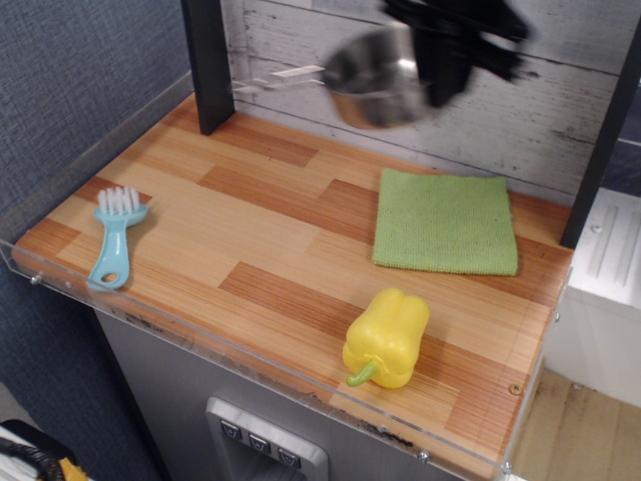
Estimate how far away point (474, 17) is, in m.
0.323
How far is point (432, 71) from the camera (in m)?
0.374
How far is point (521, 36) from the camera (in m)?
0.309
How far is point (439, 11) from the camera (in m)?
0.331
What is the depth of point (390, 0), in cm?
37.3
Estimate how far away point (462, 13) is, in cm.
32.5
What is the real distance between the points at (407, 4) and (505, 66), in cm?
8.0
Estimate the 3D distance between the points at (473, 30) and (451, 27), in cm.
1.9
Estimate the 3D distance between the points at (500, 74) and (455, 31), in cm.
3.9
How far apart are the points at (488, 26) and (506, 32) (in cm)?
1.0
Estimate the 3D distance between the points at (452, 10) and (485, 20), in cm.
1.9
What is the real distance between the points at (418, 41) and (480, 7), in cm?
4.2
